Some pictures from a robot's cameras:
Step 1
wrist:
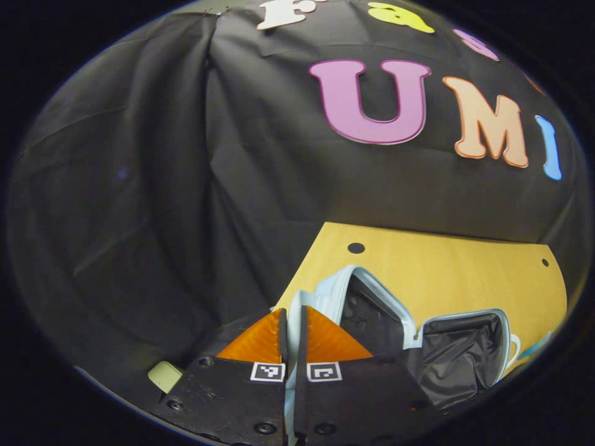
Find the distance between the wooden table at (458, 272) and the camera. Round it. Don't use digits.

Forty-one centimetres

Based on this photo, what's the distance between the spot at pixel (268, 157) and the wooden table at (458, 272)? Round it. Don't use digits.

Seventy-three centimetres

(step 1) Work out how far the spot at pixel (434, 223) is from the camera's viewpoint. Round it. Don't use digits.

Fifty-six centimetres

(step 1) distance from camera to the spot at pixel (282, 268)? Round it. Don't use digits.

Ninety centimetres

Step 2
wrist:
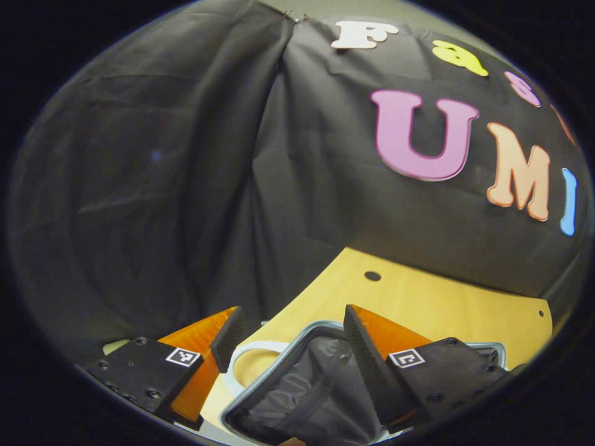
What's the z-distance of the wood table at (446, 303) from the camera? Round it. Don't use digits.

Thirty-nine centimetres

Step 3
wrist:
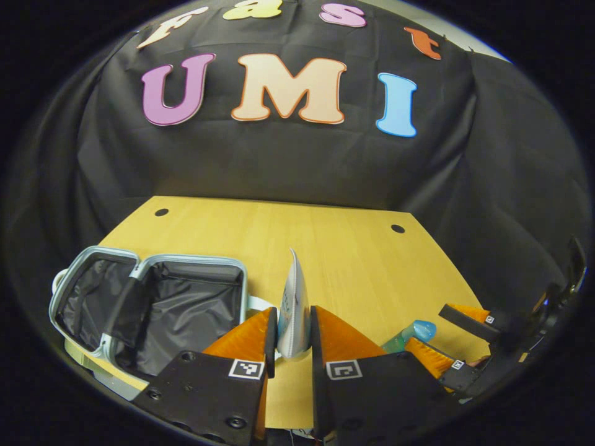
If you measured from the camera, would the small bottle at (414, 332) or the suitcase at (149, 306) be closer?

The small bottle

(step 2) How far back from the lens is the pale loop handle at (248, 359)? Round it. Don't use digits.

Twenty-six centimetres

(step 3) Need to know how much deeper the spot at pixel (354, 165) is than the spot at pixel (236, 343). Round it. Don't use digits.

Fifty-four centimetres

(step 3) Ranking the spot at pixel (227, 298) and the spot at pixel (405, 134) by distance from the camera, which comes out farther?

The spot at pixel (405, 134)

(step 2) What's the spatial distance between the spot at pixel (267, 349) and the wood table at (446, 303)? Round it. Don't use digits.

Forty-nine centimetres

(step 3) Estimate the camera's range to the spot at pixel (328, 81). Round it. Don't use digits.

Forty-four centimetres

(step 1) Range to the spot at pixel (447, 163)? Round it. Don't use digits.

Forty-three centimetres

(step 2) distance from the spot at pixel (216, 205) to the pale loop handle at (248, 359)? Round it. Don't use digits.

Fifty-two centimetres

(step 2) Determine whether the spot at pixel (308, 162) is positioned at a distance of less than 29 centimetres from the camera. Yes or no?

No

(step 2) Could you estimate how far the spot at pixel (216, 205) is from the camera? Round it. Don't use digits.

Sixty-one centimetres

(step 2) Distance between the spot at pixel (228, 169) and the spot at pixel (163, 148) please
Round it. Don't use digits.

Twenty-four centimetres

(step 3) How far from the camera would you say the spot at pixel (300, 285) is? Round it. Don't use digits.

Twelve centimetres

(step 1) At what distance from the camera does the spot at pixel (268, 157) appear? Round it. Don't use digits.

Sixty-four centimetres

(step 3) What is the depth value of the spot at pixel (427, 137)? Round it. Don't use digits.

Fifty-four centimetres

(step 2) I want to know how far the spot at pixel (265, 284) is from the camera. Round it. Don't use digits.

Eighty-six centimetres

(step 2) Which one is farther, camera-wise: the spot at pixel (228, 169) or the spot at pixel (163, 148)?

The spot at pixel (228, 169)

